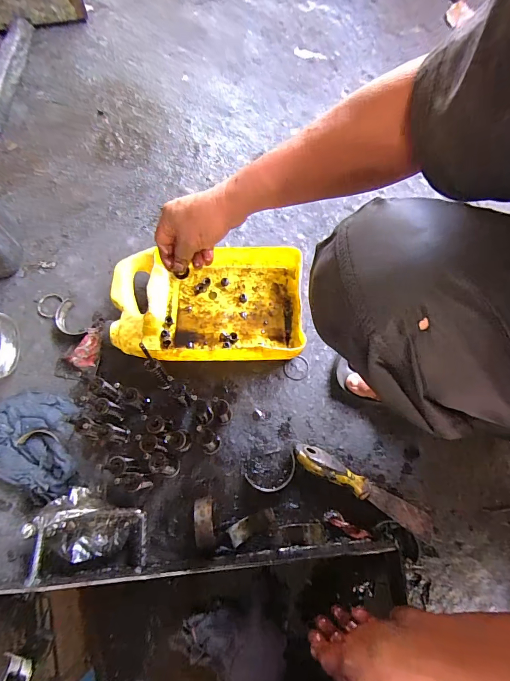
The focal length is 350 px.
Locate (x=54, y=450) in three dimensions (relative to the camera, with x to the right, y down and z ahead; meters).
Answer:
(-0.270, 0.148, 0.478)

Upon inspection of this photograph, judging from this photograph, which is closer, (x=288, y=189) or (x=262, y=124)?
(x=288, y=189)

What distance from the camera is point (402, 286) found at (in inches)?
7.69

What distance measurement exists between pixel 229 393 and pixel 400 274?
1.243 feet

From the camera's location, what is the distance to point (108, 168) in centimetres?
68.9

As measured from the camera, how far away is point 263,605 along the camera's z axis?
1.386ft

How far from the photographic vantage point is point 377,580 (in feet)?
1.460

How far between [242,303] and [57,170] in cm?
45.5

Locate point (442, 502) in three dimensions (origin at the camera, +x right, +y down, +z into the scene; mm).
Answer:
(257, 223, 488)

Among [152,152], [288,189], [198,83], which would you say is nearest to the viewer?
[288,189]

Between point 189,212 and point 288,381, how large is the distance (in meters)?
0.287

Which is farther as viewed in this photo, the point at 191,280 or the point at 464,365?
the point at 191,280

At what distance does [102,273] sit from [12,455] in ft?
0.993

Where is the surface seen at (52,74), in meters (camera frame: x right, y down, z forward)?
(-0.434, -0.568, 0.759)

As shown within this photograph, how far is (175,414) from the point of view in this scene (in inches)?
21.10

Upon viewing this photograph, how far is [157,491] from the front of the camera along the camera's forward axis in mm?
486

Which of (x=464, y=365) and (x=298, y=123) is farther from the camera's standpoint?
(x=298, y=123)

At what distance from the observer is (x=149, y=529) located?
463mm

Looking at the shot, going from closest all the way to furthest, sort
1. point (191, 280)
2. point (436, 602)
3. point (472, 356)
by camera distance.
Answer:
point (472, 356) → point (436, 602) → point (191, 280)

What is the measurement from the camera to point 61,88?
2.454 ft

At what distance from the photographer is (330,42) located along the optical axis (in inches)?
33.16

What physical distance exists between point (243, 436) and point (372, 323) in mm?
361

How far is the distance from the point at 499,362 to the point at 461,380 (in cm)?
2.3
